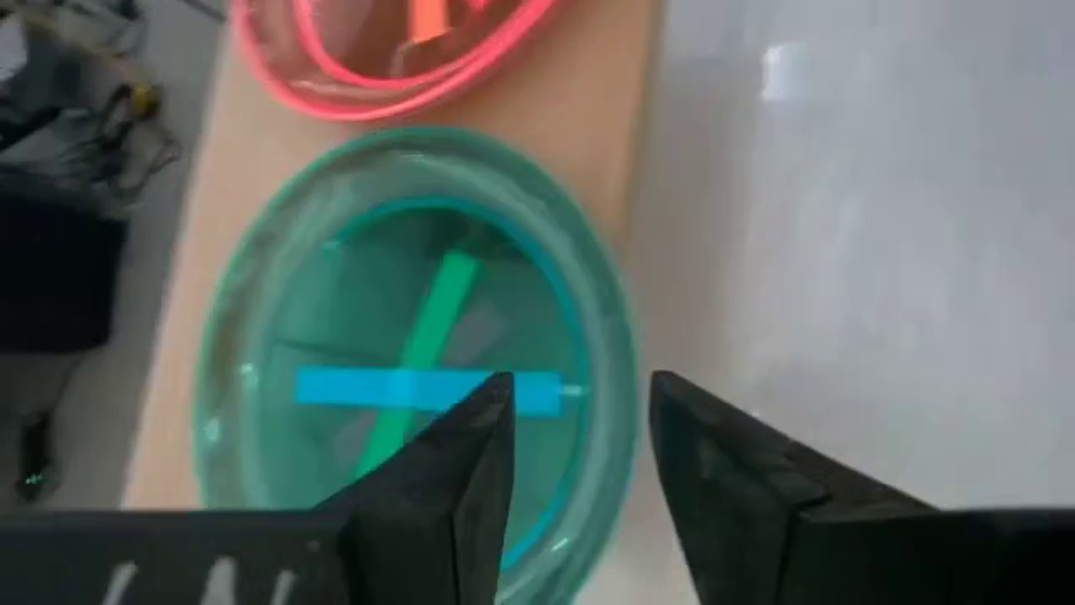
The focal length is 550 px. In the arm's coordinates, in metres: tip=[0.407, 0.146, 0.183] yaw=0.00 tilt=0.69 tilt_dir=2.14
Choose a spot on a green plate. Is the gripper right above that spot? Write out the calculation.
Green plate: pixel (420, 336)
Going straight down, the gripper lands at: (637, 408)
Offset right in the picture ~ -0.070 m
Offset up in the picture ~ 0.024 m
Picture right, in the arm's axes = (cos(yaw), sin(yaw)) = (cos(0.00), sin(0.00)) = (1.000, 0.000)
Picture up, in the arm's axes = (-sin(yaw), cos(yaw)) = (0.000, 1.000)
Move = offset right * picture right + offset up * picture up = -0.070 * (1.000, 0.000) + 0.024 * (0.000, 1.000) = (-0.070, 0.024) m
New position = tip + move = (0.407, 0.146) + (-0.070, 0.024) = (0.337, 0.170) m
Distance to move = sqrt((-0.070)**2 + 0.024**2) = 0.074 m
Lined up (within 0.02 m)? 0.074 >= 0.02, so no
